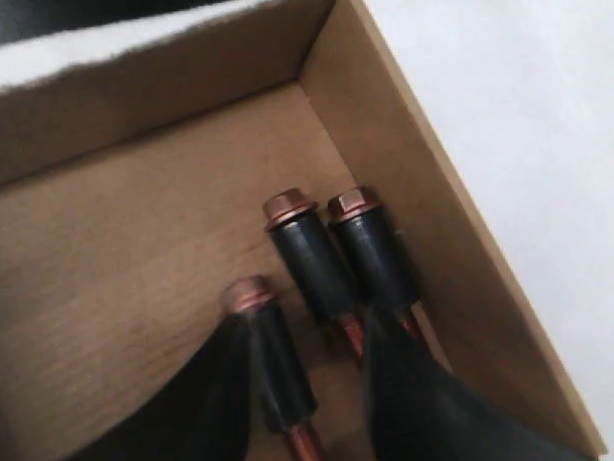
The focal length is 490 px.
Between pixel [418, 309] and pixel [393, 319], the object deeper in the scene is pixel [418, 309].
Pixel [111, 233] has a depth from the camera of 17 cm.
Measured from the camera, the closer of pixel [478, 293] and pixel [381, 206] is pixel [478, 293].
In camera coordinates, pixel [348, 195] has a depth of 17 cm.
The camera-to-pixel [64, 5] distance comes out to 17 cm.
